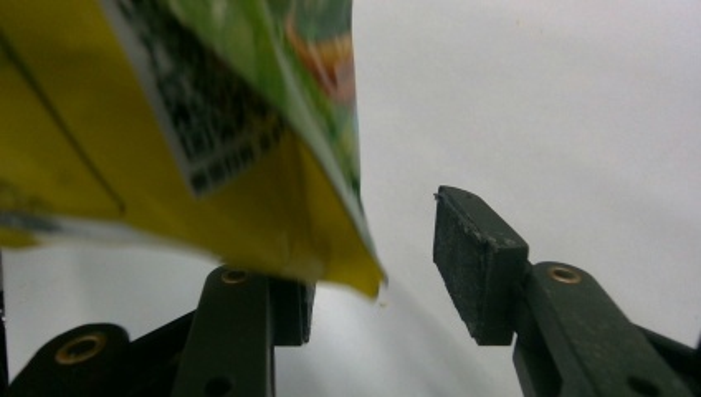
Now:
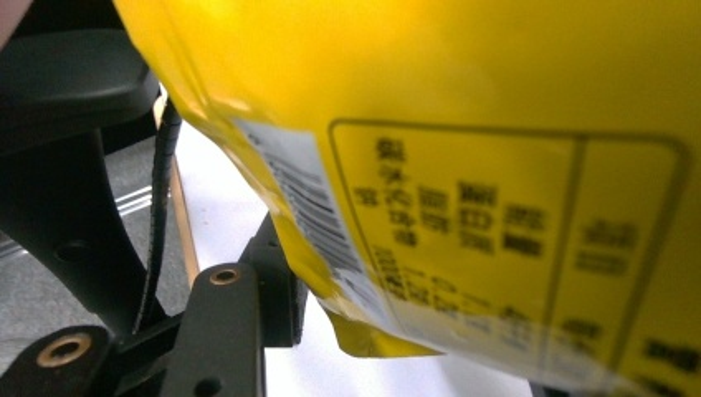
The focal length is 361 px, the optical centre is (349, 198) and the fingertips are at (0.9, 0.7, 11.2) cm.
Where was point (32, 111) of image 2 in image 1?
out of view
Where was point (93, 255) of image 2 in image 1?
out of view
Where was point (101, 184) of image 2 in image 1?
out of view
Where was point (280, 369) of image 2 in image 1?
out of view
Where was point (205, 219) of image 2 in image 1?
[21, 297]
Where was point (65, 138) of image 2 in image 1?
out of view
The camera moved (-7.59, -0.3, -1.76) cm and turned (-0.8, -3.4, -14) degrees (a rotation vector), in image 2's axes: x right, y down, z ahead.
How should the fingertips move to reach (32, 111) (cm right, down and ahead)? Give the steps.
Match in image 1: out of view, so can't triangulate
Depth by eye ~ 17.6 cm
Right of the camera ~ -15.7 cm
Down from the camera ~ -4.3 cm
Offset = (right, down, depth) - fingertips = (-15.7, -4.3, 17.6) - (0.9, 0.7, 11.2) = (-16.6, -5.0, 6.4) cm
Is that point where the fingertips would close? no
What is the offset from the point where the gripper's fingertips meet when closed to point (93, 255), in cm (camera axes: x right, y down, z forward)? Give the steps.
Match in image 1: out of view, so can't triangulate
Depth by eye ~ 26.9 cm
Right of the camera ~ -19.3 cm
Down from the camera ~ 4.3 cm
Offset = (right, down, depth) - fingertips = (-19.3, 4.3, 26.9) - (0.9, 0.7, 11.2) = (-20.2, 3.6, 15.7) cm
Is that point where the fingertips would close? no
